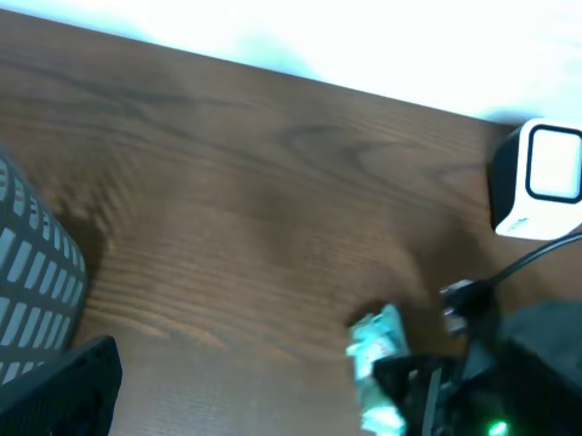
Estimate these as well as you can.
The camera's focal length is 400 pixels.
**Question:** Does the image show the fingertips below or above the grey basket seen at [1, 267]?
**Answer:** below

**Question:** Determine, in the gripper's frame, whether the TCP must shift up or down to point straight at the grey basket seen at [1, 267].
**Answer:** down

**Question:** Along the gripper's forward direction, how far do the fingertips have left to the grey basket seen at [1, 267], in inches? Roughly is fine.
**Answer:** 5 in

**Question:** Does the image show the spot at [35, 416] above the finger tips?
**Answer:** no

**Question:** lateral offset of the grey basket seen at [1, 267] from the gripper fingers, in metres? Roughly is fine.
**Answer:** 0.18 m to the left

